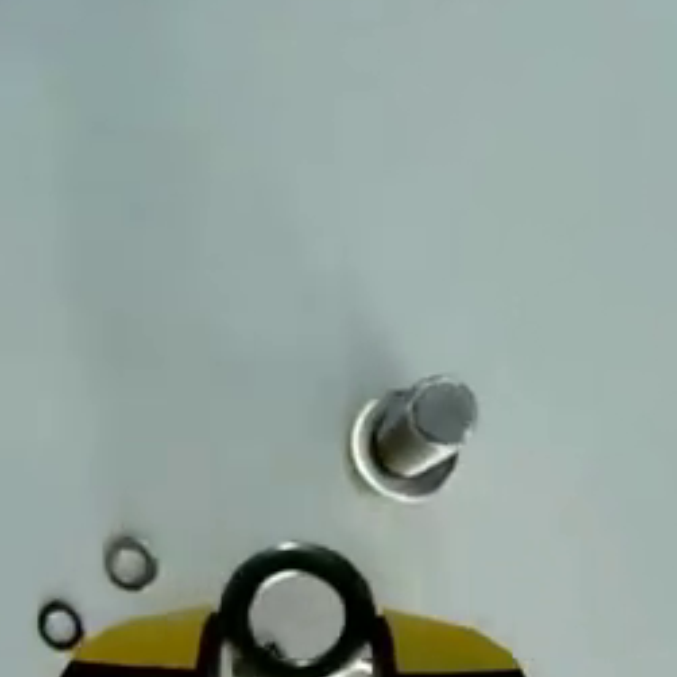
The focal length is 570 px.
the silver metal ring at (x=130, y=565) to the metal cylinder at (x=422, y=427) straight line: 11.4 cm
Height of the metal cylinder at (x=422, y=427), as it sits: 6.6 cm
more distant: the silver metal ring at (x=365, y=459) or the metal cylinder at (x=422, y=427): the silver metal ring
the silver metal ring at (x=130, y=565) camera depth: 18.7 cm
